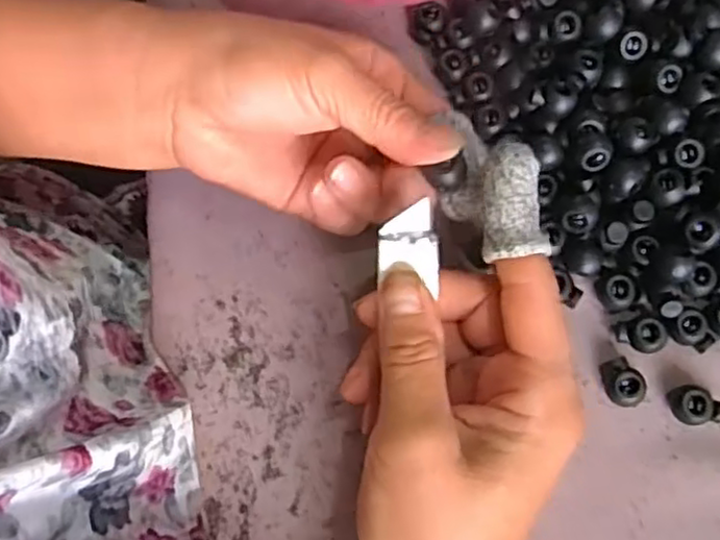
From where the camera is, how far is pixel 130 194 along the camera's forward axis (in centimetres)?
41.6

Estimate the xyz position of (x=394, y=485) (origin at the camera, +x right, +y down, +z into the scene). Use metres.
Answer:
(0.010, 0.065, 0.213)

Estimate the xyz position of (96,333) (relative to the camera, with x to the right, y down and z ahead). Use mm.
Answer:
(-111, 26, 304)

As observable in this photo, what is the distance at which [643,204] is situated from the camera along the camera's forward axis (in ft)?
0.91

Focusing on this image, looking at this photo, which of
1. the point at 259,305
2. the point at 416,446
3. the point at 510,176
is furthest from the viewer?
the point at 259,305

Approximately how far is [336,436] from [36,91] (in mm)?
178

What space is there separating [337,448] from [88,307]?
0.399 ft

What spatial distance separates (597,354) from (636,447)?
0.04 meters

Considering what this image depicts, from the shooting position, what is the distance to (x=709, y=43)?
0.28 metres

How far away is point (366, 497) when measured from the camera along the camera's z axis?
219 mm

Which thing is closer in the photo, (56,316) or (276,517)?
(56,316)

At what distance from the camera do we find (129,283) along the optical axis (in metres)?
0.35

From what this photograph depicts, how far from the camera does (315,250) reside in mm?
313

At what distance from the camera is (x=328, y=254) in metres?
0.31

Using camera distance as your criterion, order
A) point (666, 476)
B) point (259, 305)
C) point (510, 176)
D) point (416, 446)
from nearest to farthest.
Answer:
point (416, 446) → point (510, 176) → point (666, 476) → point (259, 305)

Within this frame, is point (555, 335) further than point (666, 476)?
No

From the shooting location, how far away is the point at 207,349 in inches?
12.05

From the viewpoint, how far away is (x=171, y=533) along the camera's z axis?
0.869 feet

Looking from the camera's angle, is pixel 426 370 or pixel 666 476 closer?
pixel 426 370

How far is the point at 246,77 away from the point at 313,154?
0.158ft

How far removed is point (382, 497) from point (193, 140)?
5.78 inches

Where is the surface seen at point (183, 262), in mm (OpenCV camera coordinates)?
(-78, -3, 319)

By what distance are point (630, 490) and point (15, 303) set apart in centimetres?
23.4
